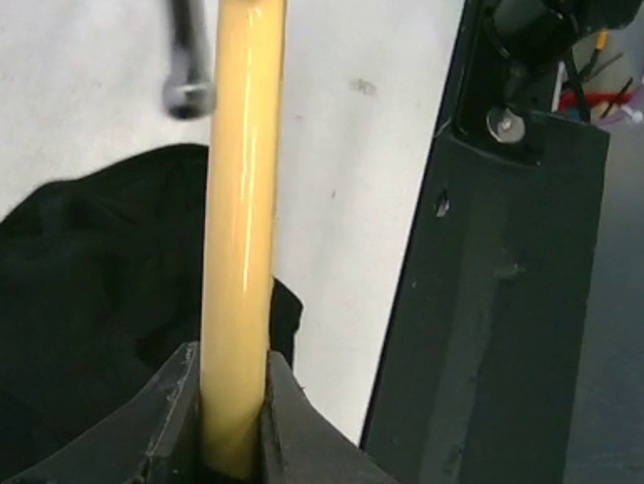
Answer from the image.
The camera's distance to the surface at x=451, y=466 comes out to 0.401 m.
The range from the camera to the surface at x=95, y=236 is 0.316 m.
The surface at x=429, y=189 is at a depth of 0.461 m.
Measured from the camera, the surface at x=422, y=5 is 0.511 m away.
